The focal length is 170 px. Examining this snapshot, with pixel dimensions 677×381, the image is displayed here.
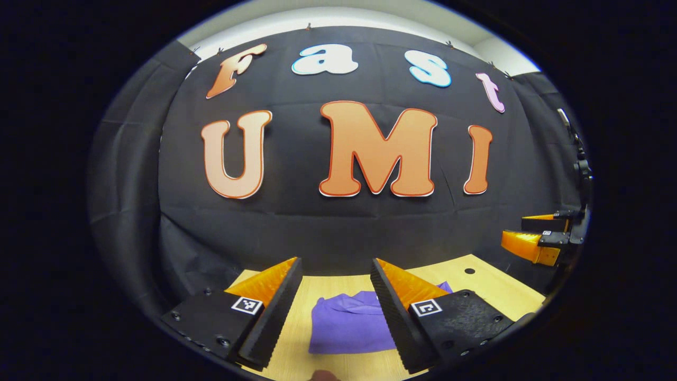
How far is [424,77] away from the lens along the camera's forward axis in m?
0.438

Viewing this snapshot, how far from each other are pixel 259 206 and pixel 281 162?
185 mm

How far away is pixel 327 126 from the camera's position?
0.471 meters

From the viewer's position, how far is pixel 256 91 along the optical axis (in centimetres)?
46.7

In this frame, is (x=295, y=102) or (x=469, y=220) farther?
(x=469, y=220)

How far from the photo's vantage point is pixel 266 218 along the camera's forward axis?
54.2 centimetres

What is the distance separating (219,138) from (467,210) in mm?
1042

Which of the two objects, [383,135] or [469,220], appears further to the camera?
[469,220]

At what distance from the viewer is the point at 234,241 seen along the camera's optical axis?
22.28 inches

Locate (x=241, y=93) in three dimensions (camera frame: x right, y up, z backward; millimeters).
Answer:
(-375, 440, -467)

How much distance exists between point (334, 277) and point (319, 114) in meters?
0.700

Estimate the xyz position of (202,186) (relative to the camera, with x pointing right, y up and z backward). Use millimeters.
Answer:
(-538, 34, -512)

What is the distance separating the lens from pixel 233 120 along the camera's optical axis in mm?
475

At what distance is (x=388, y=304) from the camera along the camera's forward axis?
0.082 meters

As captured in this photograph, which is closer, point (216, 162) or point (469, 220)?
point (216, 162)

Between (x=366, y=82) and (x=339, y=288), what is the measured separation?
853mm

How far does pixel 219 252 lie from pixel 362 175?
0.710m

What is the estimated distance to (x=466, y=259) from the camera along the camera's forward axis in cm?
62.1

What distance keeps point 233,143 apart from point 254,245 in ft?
1.440

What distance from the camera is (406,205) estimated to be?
538 mm

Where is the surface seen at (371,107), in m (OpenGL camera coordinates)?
(0.105, 0.307, -0.461)
